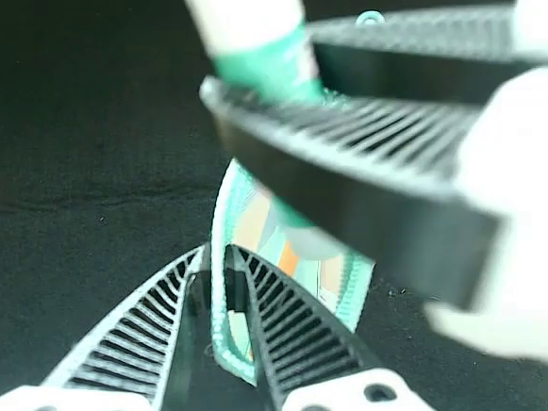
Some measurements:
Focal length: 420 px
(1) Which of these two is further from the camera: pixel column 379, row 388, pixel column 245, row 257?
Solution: Pixel column 245, row 257.
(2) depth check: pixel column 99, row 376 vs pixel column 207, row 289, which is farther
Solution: Pixel column 207, row 289.
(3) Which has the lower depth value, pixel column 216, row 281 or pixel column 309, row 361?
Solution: Pixel column 309, row 361.
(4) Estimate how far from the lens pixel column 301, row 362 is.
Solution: 0.089 m.
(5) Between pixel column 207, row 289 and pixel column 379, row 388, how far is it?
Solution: 0.060 m.
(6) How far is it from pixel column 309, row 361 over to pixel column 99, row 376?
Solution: 0.042 m.
